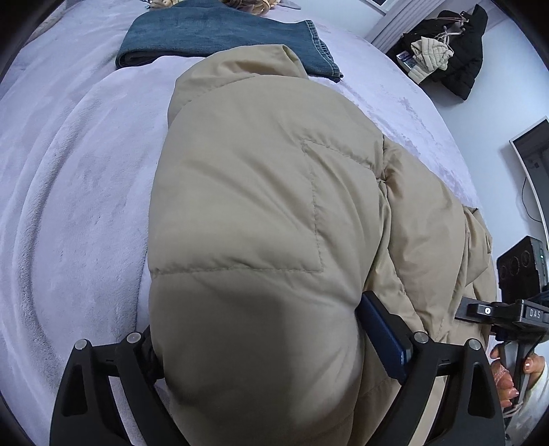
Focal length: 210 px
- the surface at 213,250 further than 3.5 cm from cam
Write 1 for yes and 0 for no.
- 1
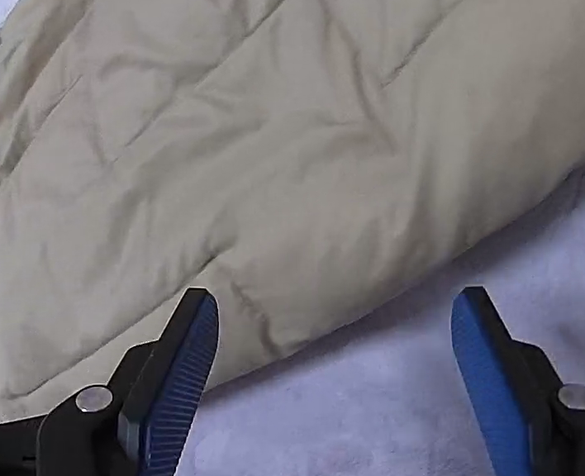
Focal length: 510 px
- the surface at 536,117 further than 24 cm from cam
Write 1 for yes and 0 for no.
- 0
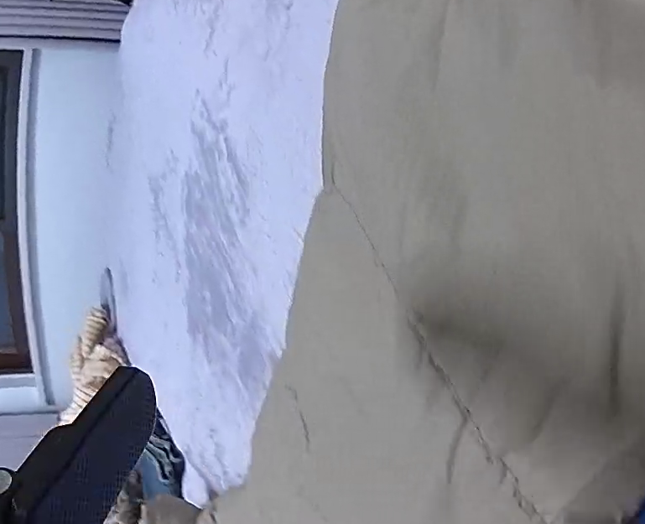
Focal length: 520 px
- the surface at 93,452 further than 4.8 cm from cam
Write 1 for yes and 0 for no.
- 1
